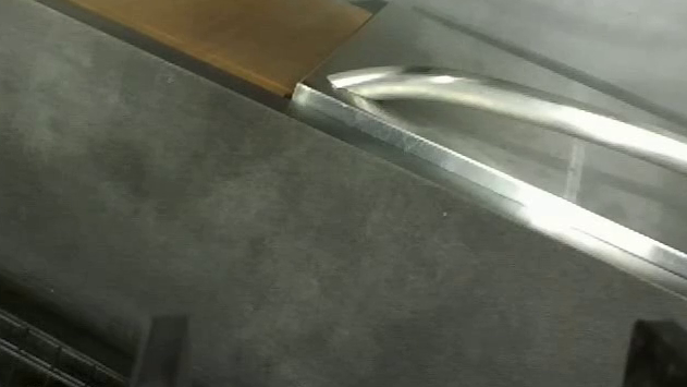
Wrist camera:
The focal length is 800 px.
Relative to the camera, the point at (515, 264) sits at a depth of 0.52m.
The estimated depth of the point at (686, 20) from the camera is 1.24m.
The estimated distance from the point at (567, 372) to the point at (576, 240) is 0.09m.
